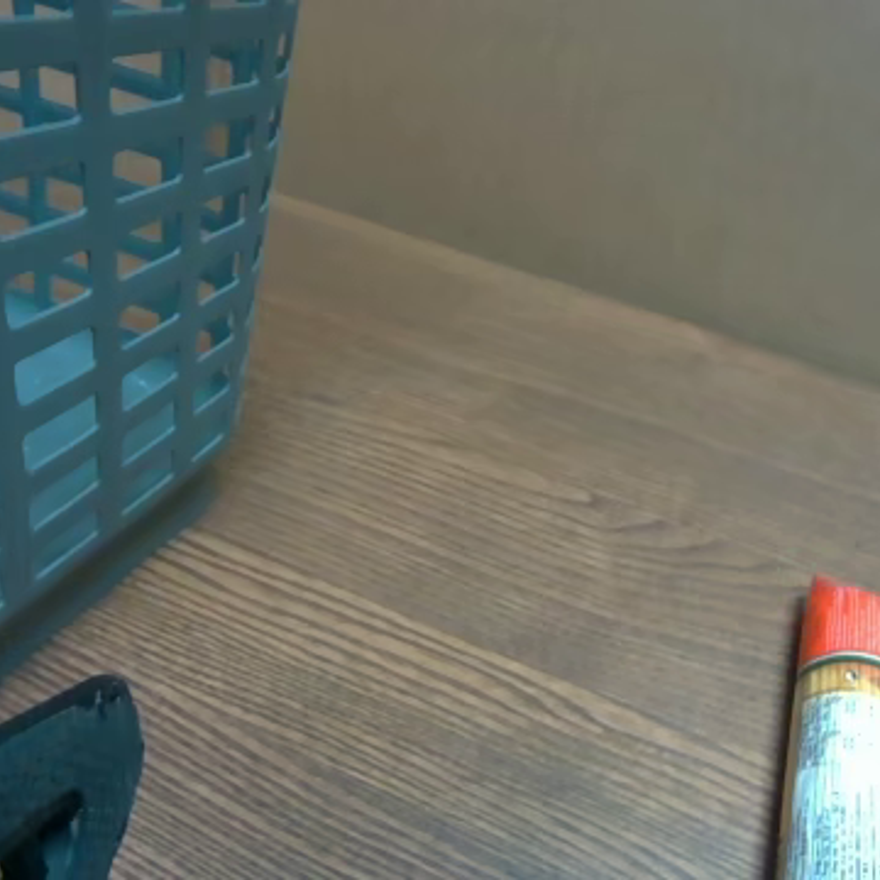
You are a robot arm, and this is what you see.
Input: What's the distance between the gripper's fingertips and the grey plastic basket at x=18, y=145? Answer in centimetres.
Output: 16.7
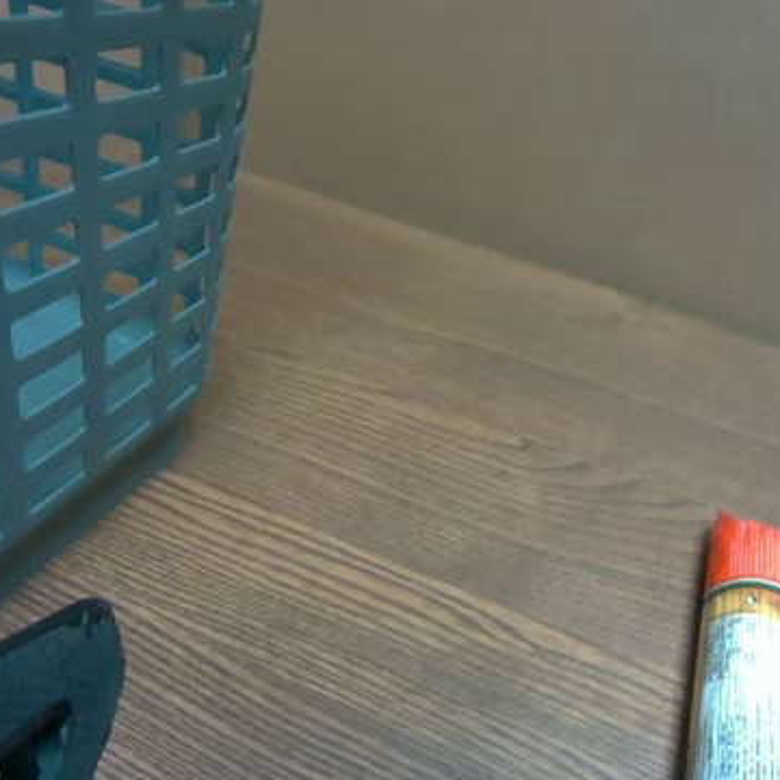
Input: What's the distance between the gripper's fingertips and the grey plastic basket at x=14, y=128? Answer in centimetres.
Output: 16.7
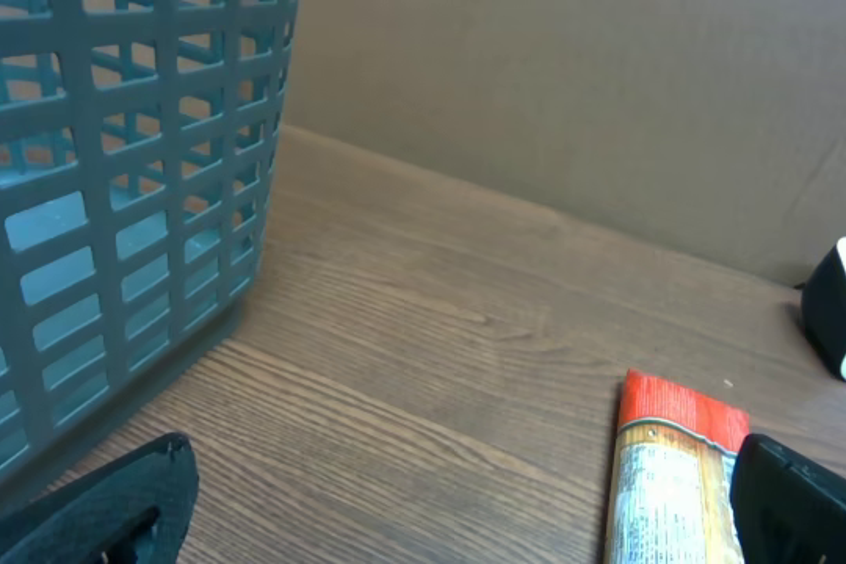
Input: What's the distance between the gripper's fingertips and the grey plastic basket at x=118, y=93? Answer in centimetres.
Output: 16.7
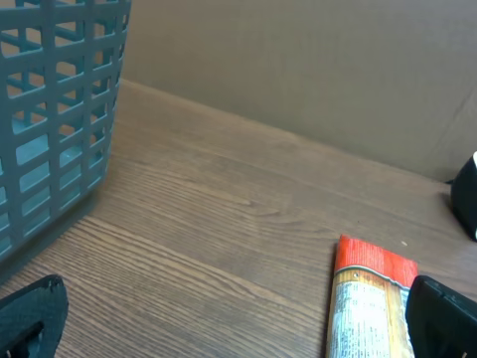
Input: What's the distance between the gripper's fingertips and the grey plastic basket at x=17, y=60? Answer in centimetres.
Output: 16.7
